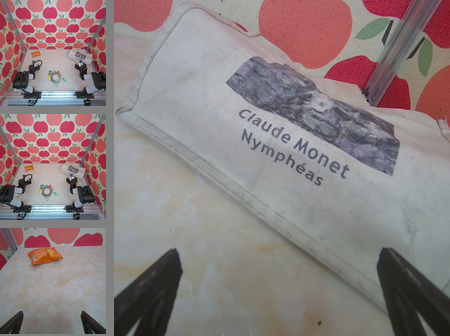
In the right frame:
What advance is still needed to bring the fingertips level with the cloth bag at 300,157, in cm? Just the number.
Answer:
9.0
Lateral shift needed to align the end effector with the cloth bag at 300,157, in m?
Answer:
right 0.020
